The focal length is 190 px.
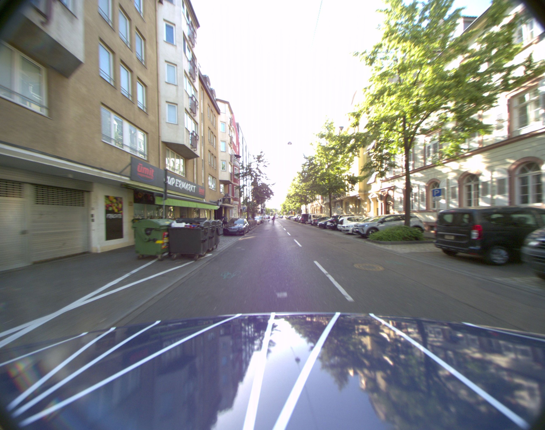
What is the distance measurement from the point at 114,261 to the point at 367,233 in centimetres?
1305

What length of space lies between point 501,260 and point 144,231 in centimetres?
1107

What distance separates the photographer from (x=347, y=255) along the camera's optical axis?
8039 millimetres

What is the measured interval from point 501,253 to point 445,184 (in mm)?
10306

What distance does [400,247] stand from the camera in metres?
9.88

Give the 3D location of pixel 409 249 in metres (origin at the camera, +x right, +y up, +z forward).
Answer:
(6.71, -1.57, 9.45)

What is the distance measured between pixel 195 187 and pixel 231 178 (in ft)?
45.0

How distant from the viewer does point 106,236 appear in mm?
8480

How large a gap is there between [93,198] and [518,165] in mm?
20007

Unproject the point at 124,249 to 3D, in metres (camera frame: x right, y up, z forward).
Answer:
(-7.35, -1.60, 9.46)

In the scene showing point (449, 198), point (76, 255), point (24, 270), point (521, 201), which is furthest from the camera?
point (449, 198)

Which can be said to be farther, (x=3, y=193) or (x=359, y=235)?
(x=359, y=235)

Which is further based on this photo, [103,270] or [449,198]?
[449,198]

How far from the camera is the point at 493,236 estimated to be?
5.60m

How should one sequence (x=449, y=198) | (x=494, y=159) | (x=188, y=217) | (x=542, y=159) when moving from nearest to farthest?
(x=542, y=159)
(x=494, y=159)
(x=449, y=198)
(x=188, y=217)

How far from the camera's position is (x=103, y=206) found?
8.33 meters

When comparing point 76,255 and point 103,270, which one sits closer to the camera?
point 103,270

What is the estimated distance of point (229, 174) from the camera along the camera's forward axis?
2713 cm

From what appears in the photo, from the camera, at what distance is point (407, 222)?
10869 mm

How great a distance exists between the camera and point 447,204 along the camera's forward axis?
531 inches

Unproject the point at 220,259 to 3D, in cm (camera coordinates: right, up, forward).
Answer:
(-220, -174, 789)

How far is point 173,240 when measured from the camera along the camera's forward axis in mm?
6722

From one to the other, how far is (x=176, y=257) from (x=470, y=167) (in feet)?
56.3
